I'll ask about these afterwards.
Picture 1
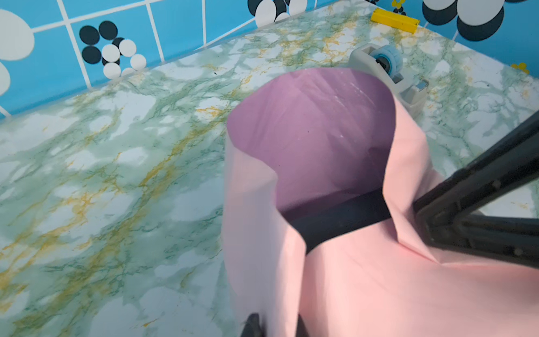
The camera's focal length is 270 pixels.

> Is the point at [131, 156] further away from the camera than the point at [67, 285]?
yes
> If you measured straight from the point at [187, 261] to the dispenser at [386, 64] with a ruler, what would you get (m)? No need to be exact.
0.34 meters
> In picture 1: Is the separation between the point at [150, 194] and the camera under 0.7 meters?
yes
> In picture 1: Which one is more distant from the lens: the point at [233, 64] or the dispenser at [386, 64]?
the point at [233, 64]
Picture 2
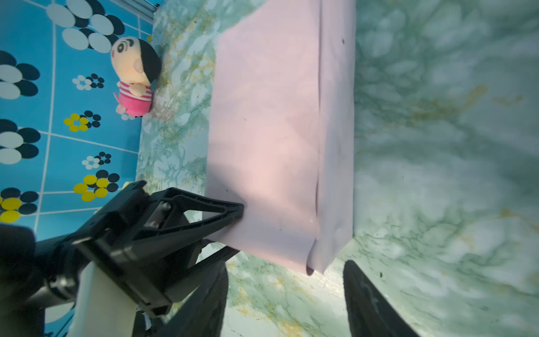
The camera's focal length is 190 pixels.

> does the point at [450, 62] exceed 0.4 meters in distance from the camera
no
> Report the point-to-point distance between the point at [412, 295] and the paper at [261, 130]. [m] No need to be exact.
0.17 meters
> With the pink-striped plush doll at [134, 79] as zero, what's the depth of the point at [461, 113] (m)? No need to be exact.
-0.32 meters
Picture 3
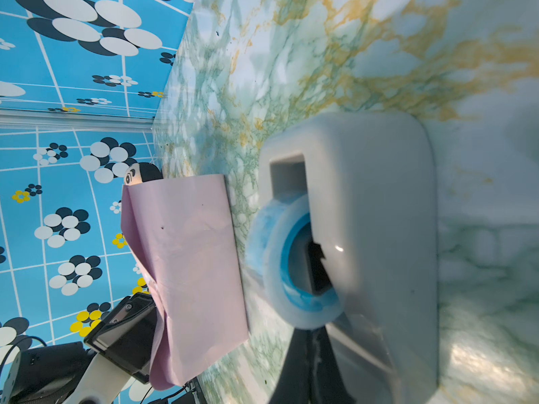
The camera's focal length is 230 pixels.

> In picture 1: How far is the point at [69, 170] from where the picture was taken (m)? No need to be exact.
0.30 meters
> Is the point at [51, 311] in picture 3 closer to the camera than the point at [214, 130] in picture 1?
no
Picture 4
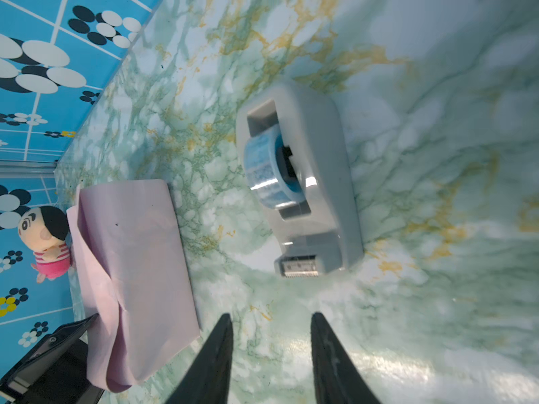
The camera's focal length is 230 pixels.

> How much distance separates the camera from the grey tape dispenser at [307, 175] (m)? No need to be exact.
0.13 meters
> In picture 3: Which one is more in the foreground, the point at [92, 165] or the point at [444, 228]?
the point at [444, 228]
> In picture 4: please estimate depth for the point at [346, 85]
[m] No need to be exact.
0.15 meters
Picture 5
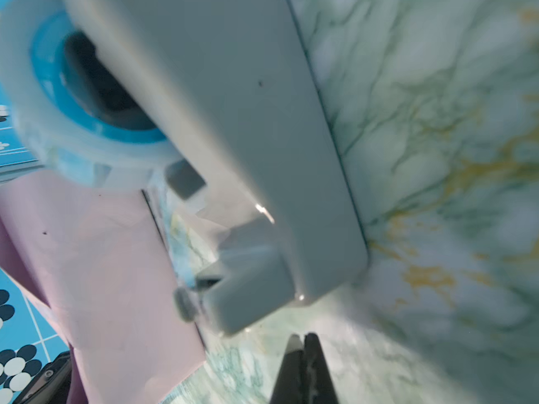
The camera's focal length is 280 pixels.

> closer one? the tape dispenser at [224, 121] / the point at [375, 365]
the tape dispenser at [224, 121]
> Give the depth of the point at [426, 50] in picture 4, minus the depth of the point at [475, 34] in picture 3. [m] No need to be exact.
0.06 meters
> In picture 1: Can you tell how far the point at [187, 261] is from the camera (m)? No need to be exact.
0.25 meters
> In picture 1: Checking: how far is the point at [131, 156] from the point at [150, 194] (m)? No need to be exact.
0.06 meters
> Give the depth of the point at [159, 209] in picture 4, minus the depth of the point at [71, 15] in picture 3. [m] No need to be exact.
-0.12 meters
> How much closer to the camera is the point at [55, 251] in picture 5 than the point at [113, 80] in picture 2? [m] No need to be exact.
0.35 meters
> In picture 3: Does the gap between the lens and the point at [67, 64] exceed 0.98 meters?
no
